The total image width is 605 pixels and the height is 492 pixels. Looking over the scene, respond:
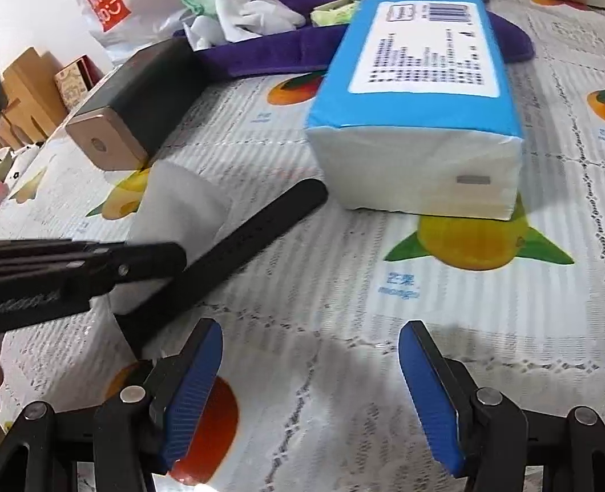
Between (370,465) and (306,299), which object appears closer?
(370,465)

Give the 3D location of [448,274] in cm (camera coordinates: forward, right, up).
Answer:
(14.1, 6.3, -1.2)

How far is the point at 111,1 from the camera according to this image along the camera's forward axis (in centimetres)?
38.0

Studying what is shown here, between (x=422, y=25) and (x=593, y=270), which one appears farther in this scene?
(x=422, y=25)

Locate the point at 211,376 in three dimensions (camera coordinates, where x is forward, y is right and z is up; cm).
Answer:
(10.4, -2.9, -4.2)

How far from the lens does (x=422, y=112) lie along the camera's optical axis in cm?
12.1

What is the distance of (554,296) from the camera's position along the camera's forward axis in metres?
0.118

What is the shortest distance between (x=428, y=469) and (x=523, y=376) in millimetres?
49

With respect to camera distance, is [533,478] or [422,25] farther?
[422,25]

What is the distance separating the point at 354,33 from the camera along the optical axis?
0.172 meters

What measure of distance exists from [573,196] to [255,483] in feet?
0.648

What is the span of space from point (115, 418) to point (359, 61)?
0.555ft

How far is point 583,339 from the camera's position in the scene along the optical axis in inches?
4.08

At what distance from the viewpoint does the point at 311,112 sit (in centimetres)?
14.2

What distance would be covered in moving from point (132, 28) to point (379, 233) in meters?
0.527

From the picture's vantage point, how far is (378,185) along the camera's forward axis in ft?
0.504

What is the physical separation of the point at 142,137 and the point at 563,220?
11.60 inches

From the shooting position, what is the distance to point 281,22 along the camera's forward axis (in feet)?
1.017

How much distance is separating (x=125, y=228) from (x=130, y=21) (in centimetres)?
40.7

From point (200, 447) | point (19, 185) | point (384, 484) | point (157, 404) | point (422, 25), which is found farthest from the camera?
point (19, 185)

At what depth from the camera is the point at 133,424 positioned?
66 millimetres

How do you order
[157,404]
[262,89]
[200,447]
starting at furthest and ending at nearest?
1. [262,89]
2. [200,447]
3. [157,404]

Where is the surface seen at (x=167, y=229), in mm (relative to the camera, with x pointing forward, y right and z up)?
(178, -72, 9)
